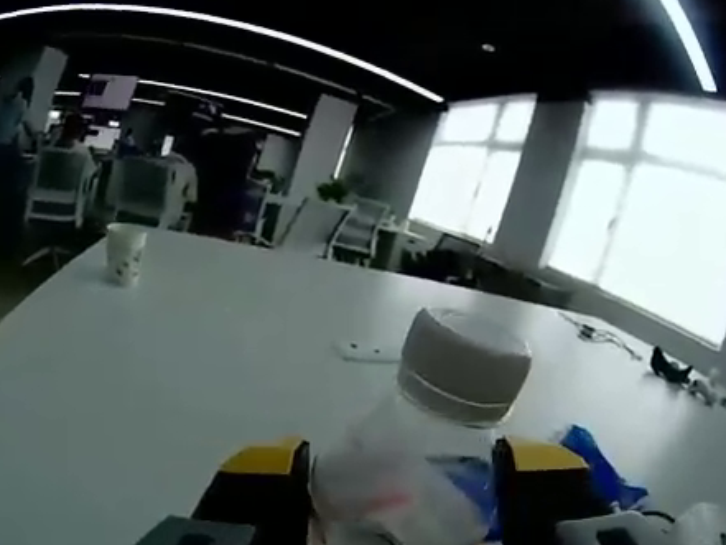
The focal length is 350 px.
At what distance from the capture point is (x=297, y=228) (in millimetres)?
2115

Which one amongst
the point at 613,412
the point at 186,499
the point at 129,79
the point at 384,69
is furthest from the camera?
the point at 384,69

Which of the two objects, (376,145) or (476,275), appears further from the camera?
(376,145)

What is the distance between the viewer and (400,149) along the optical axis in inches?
206.11

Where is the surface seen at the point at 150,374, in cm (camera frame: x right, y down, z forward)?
(-20.4, 9.2, 27.6)

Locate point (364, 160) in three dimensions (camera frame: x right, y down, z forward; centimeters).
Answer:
(0.9, -194.6, 584.6)

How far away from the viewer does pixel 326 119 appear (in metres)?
5.330

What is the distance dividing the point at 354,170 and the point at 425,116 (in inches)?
62.63

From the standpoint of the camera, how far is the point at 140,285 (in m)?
0.458

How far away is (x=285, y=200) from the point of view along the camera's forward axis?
3.078 metres

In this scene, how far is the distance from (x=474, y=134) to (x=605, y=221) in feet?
7.137

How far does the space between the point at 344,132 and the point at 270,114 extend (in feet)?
4.310

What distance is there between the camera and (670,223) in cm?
173.9

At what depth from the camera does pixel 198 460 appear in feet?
0.666

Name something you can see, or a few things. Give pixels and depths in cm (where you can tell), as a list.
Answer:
- paper cup (125, 254): 42.5 cm
- white cap (463, 364): 8.4 cm
- clear plastic bottle (400, 483)
- white counter (162, 402): 24.7 cm

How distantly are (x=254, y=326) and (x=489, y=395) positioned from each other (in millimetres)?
414

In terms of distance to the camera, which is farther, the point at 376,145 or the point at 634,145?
the point at 376,145

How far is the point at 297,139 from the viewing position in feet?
18.167
